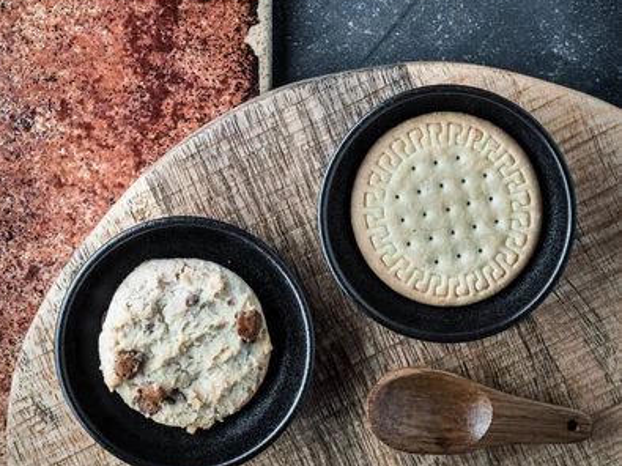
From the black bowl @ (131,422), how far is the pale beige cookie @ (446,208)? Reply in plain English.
12.9cm
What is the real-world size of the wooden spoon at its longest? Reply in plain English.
around 7.6cm
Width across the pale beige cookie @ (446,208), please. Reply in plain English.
Best guess: 6.4cm.
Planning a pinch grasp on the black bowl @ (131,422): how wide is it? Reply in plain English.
Maybe 8.7cm.
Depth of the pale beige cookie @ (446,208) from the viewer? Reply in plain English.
Around 60.5cm.
